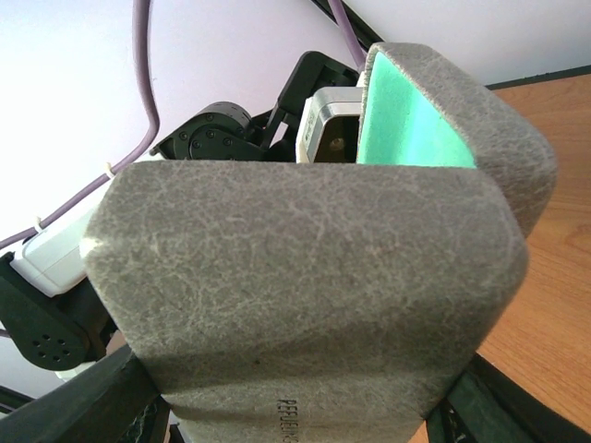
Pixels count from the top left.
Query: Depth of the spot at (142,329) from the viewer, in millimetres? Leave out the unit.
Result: 61
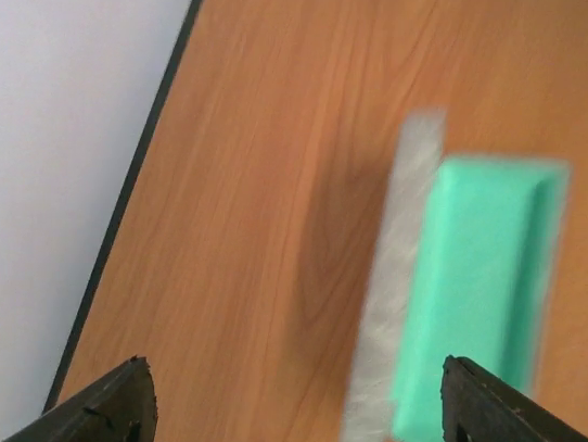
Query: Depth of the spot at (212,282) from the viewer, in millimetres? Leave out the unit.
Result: 316
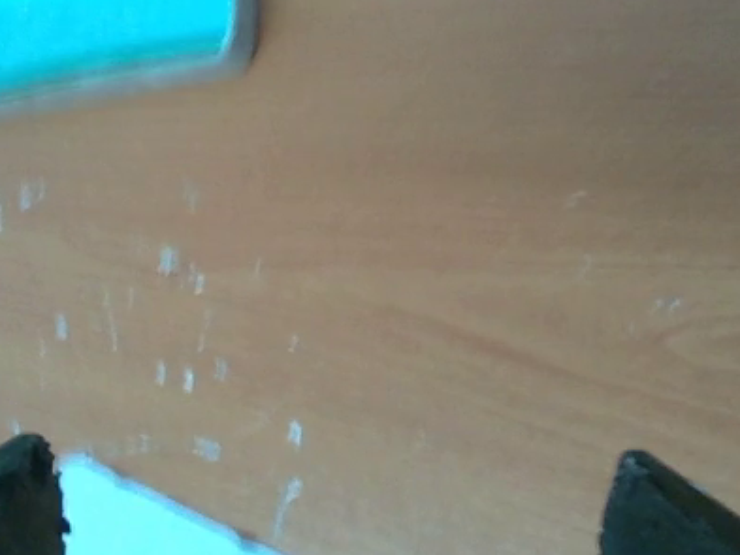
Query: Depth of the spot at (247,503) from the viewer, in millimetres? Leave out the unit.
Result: 247
